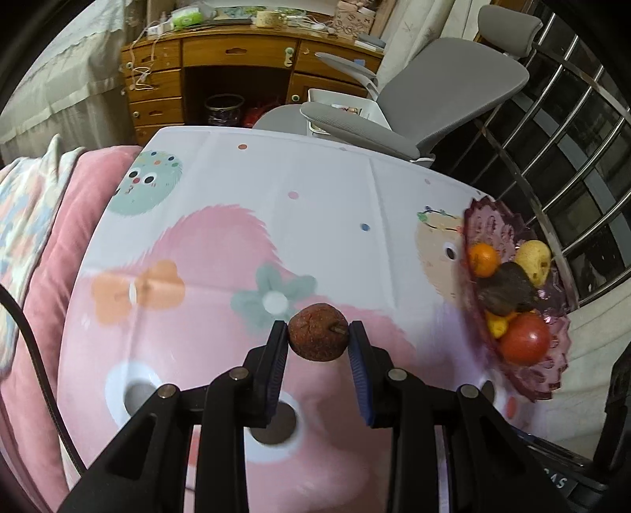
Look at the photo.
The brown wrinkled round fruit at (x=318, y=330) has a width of 27mm.
